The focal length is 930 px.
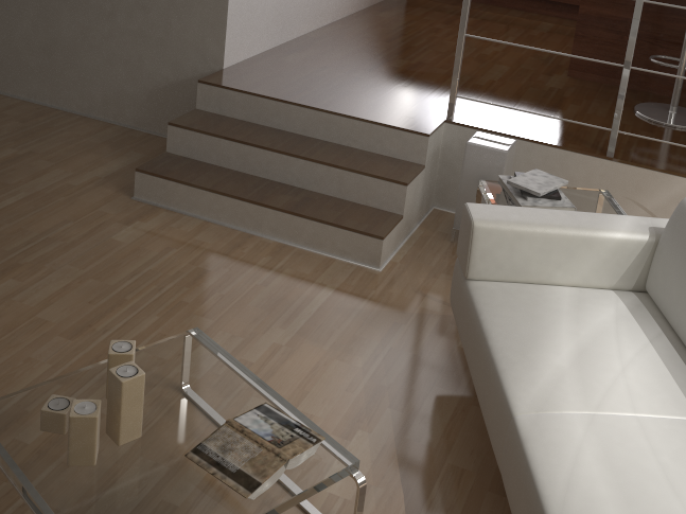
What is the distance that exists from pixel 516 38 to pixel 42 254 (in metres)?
3.59

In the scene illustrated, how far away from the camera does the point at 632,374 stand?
8.85ft

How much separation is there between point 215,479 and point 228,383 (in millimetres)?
382

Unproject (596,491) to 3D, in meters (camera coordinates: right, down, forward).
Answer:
(0.58, 0.52, 2.27)

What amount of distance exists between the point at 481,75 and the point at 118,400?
332 centimetres

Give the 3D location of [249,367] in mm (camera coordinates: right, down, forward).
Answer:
(-309, 354, 3251)

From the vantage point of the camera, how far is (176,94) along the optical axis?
16.0 feet

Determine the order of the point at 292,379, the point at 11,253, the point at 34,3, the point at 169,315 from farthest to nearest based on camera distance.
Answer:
the point at 34,3 → the point at 11,253 → the point at 169,315 → the point at 292,379

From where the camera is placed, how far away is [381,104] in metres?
4.47

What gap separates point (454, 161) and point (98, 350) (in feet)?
6.38

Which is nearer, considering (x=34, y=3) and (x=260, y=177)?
(x=260, y=177)

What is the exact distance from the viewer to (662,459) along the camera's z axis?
2.39 m

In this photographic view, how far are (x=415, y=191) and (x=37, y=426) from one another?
212 cm

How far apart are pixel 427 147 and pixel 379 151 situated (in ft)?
0.78

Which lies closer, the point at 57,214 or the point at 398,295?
the point at 398,295

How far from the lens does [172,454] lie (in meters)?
2.46

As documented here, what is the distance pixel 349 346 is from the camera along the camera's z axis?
135 inches

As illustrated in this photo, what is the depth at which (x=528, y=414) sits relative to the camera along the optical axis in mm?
2517

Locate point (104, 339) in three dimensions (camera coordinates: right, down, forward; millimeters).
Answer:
(-807, 268, 3302)

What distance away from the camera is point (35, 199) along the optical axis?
418 centimetres

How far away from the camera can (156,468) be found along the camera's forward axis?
240 centimetres

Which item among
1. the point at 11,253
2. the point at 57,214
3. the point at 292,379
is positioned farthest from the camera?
the point at 57,214

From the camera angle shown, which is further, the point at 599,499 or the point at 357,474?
the point at 357,474
